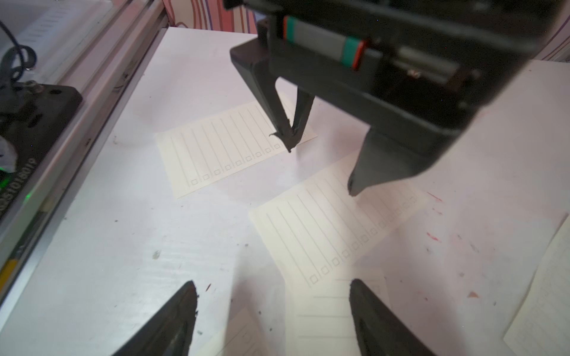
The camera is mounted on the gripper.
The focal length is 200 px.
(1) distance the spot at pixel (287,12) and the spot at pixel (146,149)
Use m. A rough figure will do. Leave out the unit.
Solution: 0.17
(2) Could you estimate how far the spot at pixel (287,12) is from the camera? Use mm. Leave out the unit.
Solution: 72
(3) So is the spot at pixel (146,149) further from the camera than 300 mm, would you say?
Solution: No.
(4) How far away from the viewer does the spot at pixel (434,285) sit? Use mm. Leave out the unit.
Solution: 142
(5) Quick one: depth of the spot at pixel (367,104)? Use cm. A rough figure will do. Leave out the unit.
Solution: 6
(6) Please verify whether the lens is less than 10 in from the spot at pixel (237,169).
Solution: Yes.
